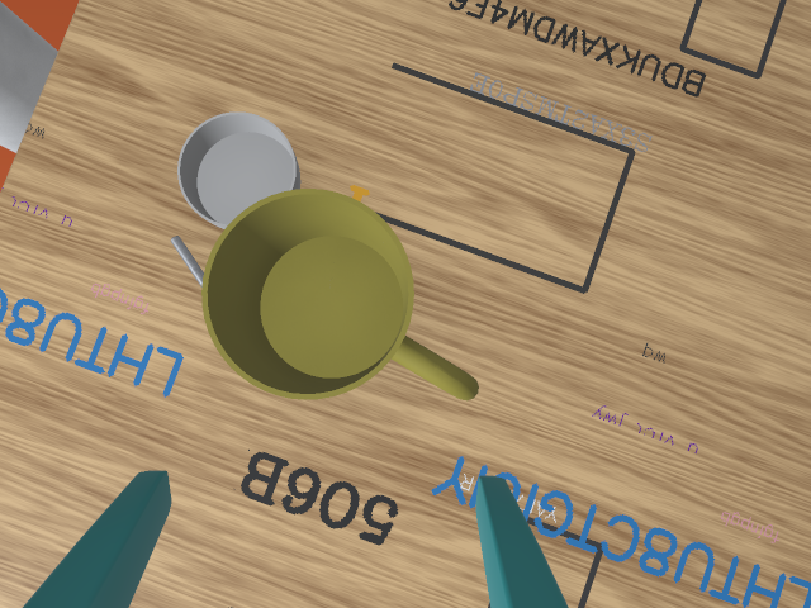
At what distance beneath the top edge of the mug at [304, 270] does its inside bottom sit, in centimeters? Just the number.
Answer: 8.0
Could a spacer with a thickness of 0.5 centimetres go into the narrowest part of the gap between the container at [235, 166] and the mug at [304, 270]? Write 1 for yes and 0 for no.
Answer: 1
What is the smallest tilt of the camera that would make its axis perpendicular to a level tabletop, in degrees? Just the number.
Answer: 4
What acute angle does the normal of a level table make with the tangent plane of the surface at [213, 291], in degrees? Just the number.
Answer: 1
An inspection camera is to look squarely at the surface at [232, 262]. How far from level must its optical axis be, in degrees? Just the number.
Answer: 0
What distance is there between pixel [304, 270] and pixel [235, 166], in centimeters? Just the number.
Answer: 5.9
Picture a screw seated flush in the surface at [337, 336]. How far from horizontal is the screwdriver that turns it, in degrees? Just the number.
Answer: 90
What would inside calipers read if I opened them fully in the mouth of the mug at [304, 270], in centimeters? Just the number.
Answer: 6.7
